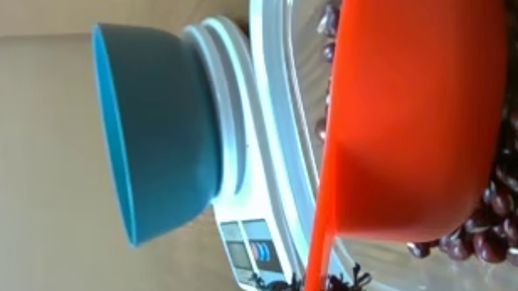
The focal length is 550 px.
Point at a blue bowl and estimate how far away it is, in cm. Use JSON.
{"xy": [160, 116], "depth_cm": 34.1}
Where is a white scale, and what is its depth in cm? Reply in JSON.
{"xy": [256, 239], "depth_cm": 39.8}
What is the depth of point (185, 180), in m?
0.361
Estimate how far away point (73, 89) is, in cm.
108.0
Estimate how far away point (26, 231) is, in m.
1.020
